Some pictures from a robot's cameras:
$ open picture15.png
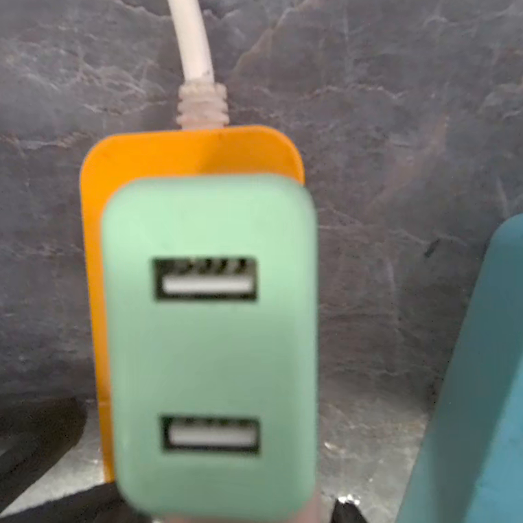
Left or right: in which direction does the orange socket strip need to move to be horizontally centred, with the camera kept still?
right

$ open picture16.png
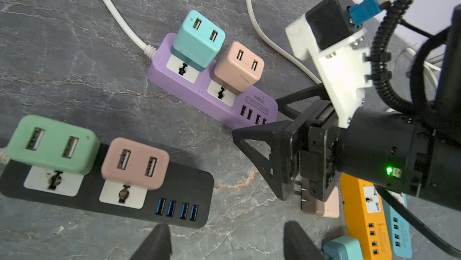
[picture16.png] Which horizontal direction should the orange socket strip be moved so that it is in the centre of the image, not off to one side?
left

